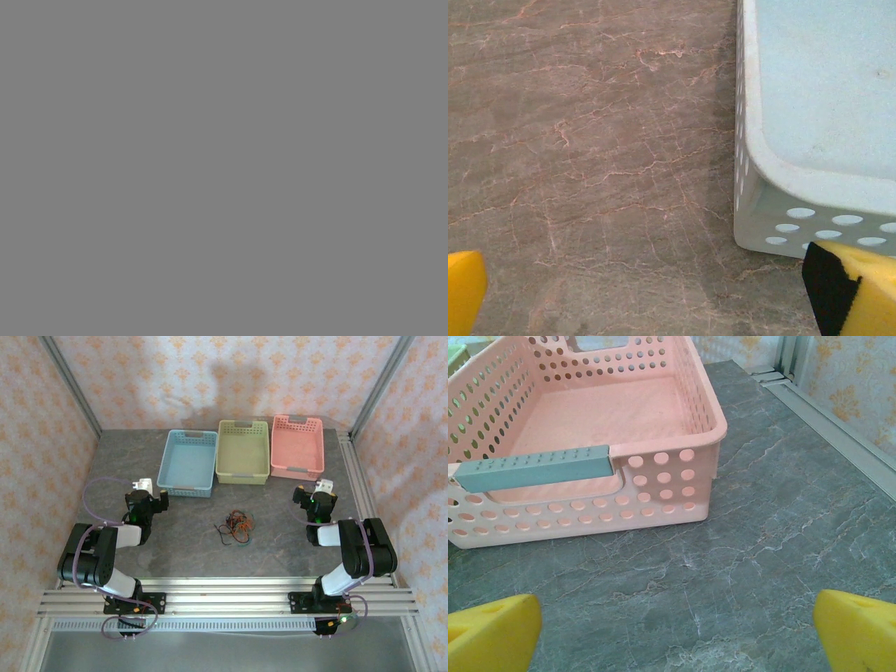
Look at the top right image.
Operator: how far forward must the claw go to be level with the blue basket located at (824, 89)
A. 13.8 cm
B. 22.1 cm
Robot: A.
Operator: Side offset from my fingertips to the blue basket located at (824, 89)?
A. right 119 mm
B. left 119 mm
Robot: A.
